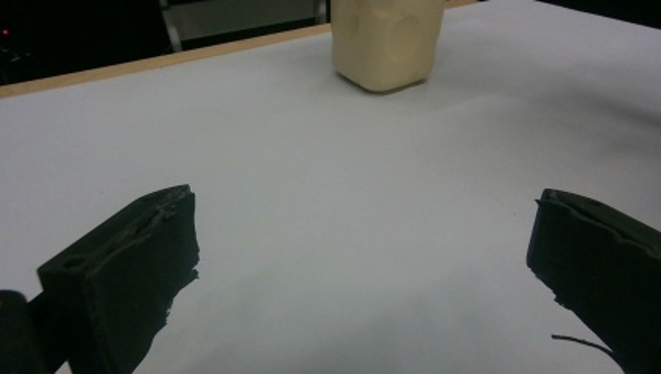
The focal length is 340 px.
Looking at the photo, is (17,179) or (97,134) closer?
(17,179)

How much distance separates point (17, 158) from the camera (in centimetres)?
25.3

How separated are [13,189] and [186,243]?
0.765 ft

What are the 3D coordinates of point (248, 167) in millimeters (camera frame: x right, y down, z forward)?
(-58, -14, 242)

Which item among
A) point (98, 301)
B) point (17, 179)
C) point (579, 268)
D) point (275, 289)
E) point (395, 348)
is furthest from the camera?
point (17, 179)

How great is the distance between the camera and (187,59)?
1.432 feet

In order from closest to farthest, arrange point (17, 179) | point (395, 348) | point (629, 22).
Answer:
point (395, 348) → point (17, 179) → point (629, 22)

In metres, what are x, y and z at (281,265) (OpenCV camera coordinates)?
(-0.026, 0.042, 0.180)

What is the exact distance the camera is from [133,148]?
26.1 centimetres

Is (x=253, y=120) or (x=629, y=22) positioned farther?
(x=629, y=22)

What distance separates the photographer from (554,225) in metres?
0.083

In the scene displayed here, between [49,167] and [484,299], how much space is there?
299mm

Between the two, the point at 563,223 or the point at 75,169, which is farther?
the point at 75,169

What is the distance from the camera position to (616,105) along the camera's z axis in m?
0.304

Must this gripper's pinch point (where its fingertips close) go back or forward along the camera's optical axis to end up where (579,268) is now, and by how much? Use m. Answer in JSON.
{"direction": "back", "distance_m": 0.036}

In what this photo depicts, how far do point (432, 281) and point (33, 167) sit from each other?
11.20 inches

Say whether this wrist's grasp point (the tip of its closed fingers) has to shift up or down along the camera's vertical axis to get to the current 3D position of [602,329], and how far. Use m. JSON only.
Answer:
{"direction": "down", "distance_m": 0.024}

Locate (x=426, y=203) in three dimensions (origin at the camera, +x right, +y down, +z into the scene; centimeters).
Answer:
(6.0, 1.0, 21.3)

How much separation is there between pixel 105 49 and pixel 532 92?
1.595 metres

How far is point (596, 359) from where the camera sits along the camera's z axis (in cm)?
14.3

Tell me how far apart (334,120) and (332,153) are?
4.7 centimetres

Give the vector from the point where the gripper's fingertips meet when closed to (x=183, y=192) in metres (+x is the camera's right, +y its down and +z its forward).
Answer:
(-0.045, -0.006, -0.033)

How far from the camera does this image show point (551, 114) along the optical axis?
293 mm

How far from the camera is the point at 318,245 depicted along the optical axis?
0.622 ft

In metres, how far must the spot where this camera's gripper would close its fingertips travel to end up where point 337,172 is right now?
0.125

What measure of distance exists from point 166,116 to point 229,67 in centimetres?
11.1

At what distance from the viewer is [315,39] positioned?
0.439 m
